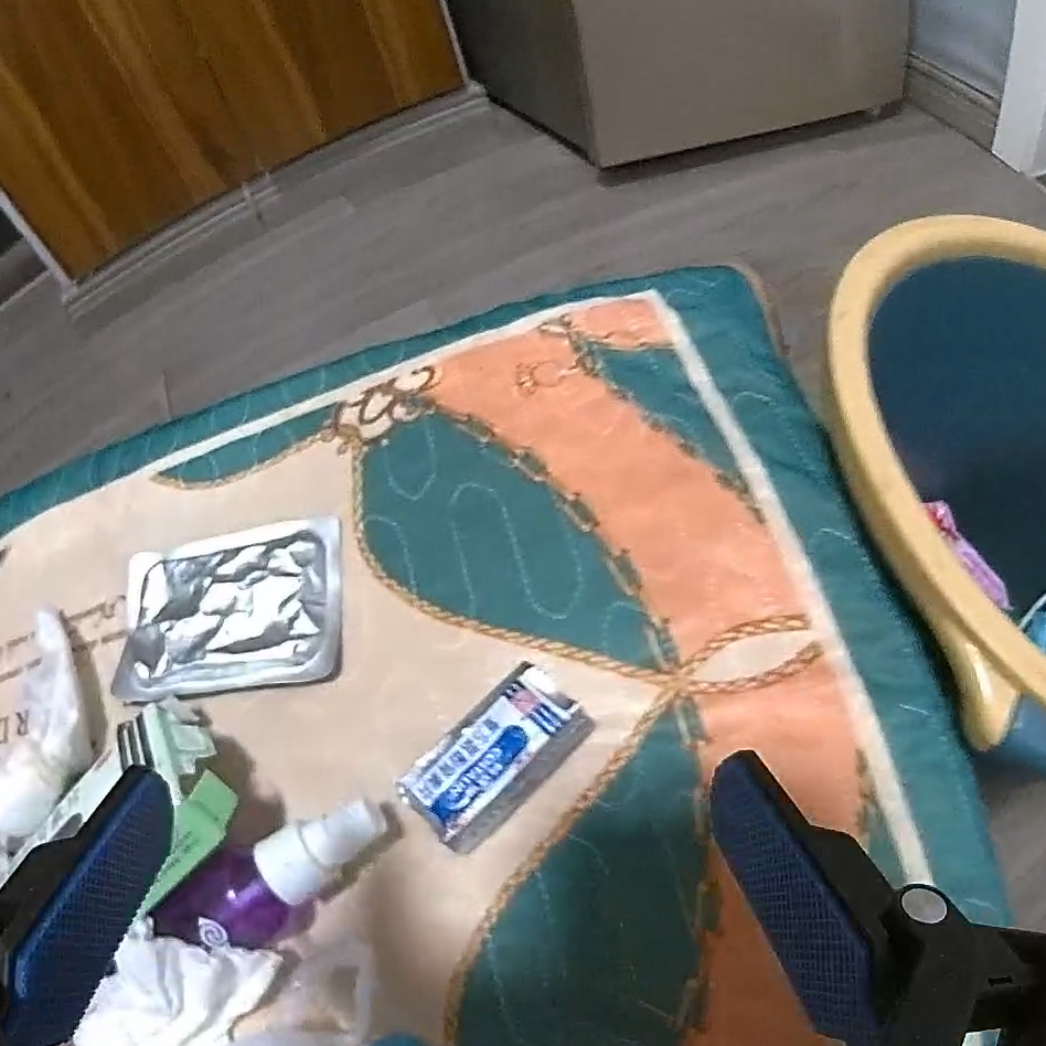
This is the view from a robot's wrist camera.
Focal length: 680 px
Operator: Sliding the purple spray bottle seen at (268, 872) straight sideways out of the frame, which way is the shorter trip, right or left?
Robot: left
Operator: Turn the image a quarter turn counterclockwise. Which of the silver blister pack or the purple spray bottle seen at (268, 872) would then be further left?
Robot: the silver blister pack
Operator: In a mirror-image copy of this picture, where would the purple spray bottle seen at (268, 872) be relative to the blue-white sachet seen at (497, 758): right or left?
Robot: right
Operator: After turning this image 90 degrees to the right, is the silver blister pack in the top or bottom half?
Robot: top
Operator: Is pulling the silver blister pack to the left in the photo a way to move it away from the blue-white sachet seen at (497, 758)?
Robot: yes
